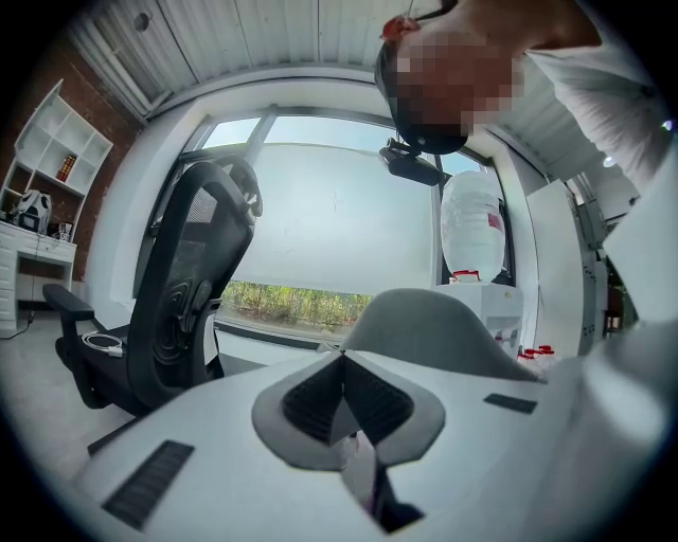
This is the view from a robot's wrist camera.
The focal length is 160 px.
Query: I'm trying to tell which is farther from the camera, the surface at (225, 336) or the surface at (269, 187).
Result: The surface at (269, 187)
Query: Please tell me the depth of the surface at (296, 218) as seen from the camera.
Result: 1075mm
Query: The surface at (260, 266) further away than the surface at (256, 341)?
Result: Yes
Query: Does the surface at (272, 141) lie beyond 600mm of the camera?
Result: Yes
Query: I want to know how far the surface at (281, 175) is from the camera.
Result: 1110mm
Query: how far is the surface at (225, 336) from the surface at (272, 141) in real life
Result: 1624mm
